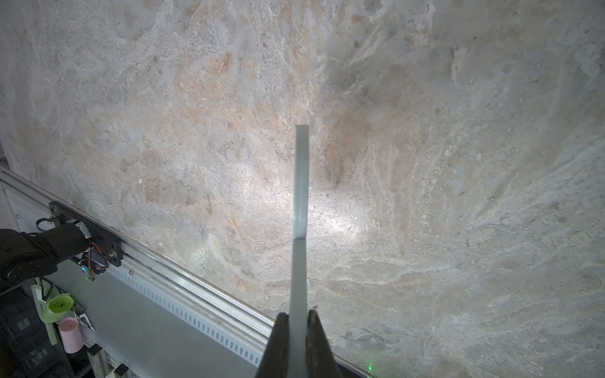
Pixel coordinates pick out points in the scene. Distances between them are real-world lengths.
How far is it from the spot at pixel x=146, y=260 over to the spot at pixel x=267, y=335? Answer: 270 millimetres
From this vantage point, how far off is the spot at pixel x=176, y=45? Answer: 244 millimetres
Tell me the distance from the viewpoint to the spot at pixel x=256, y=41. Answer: 212 millimetres
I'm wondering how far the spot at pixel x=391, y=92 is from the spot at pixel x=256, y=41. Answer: 140 millimetres
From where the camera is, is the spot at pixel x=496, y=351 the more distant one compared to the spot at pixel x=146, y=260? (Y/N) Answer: N
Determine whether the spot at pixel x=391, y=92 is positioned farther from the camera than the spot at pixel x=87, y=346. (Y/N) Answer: N
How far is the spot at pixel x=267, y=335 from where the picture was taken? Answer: 362 millimetres
